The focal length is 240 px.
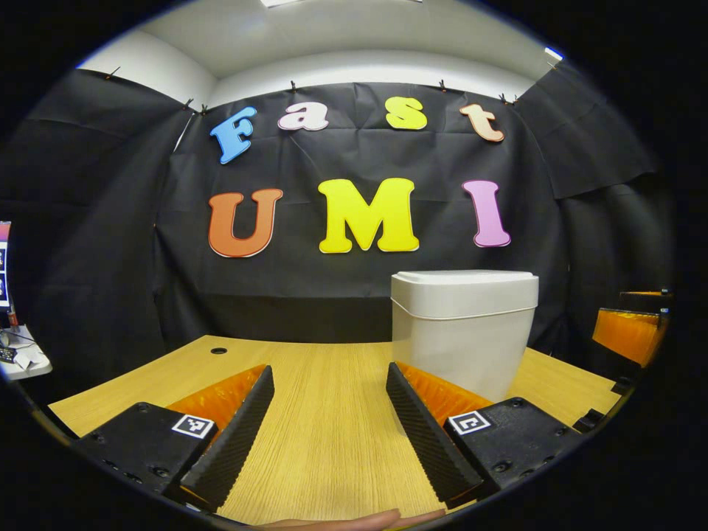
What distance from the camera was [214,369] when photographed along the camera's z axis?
44.1cm

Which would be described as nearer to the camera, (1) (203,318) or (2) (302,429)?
(2) (302,429)

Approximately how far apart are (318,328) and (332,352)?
0.370 feet

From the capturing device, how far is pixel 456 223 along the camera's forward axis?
76.2cm

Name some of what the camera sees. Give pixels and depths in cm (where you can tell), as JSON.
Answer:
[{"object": "wooden desk", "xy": [320, 435], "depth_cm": 26.7}, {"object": "white garbage bin", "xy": [462, 331], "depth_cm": 22.9}, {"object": "small white table", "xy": [21, 358]}]

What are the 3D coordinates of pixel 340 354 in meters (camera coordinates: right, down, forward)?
(-0.034, 0.277, 0.606)

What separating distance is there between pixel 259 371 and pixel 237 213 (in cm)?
77.7

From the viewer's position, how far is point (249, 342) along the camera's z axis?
0.653 metres

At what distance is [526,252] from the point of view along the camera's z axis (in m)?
0.754

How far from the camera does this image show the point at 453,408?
85mm

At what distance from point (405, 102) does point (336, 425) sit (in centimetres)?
128.4

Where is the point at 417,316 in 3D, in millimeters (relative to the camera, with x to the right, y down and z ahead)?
(69, 62, 242)

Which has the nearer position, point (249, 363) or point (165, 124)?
point (249, 363)

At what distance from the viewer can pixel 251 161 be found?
78.8 cm

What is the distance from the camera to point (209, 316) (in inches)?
27.44

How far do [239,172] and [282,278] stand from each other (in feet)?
1.685

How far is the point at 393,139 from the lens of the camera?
803 millimetres
